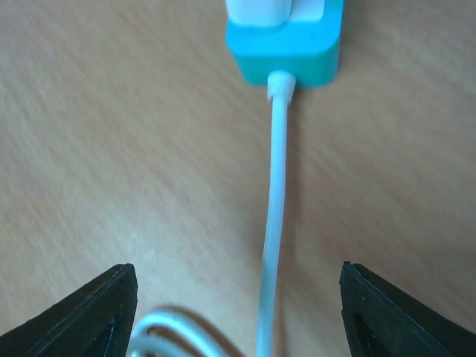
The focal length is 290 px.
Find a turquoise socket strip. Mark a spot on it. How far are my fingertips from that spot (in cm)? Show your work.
Where the fingertips would meet: at (237, 280), depth ≈ 9.5 cm
Turquoise socket strip: at (301, 48), depth ≈ 11.9 cm
Ahead = object depth − fingertip depth = 11.9 − 9.5 = 2.4 cm
Right of the fingertips ≈ 2.6 cm
Down from the fingertips ≈ -8.6 cm
Distance = √(ahead² + right² + down²) = √(2.4² + 2.6² + (-8.6)²) = 9.3 cm
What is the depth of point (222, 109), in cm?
15.9
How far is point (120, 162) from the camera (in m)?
0.172
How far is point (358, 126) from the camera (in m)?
0.138
